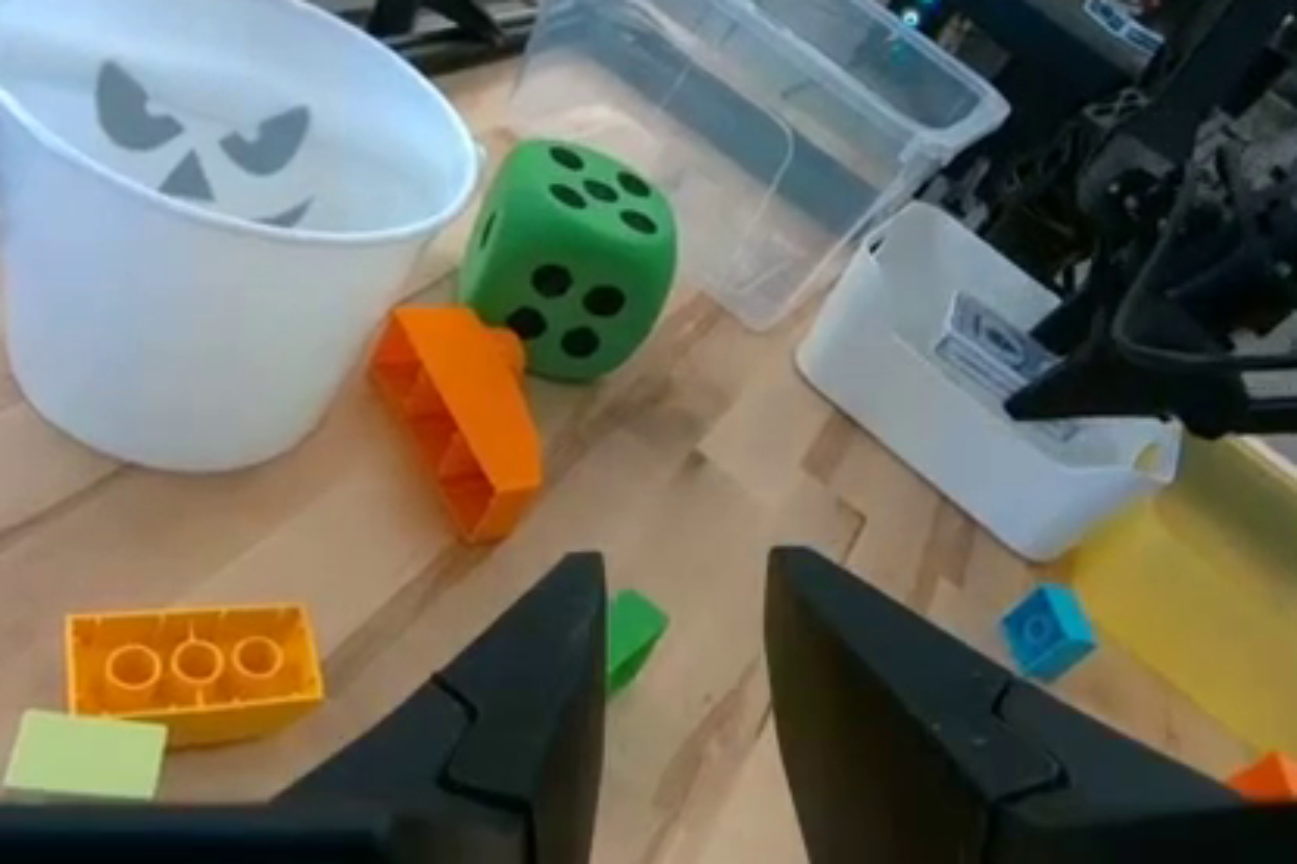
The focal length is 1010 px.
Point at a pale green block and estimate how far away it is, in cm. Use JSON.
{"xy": [76, 756], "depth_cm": 23.5}
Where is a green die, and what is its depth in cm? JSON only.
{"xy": [568, 266], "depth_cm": 42.3}
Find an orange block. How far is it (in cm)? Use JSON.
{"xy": [444, 357], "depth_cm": 39.3}
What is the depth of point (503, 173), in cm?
44.5
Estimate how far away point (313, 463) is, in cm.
37.0
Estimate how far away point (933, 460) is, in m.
0.532
